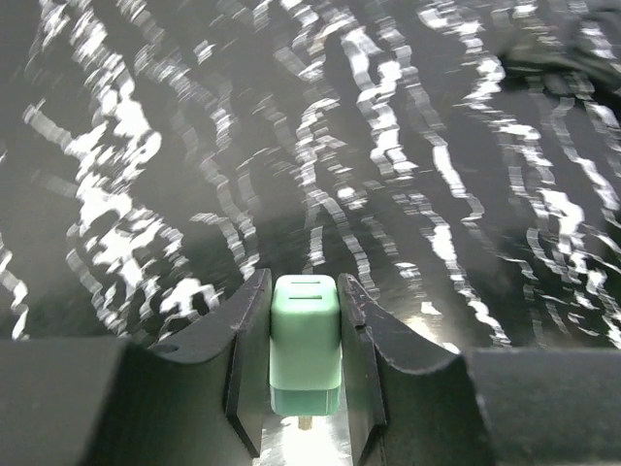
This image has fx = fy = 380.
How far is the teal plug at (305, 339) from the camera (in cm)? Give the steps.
Actual size ≈ 4.9 cm
Edges: (305, 275), (305, 416)
Apparent size = 416 − 275 = 141 px
Distance from the camera = focal length × actual size / apparent size = 380 × 4.9 / 141 = 13.2 cm
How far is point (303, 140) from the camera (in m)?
0.30
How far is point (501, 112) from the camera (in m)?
0.35
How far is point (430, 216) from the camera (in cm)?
29.7
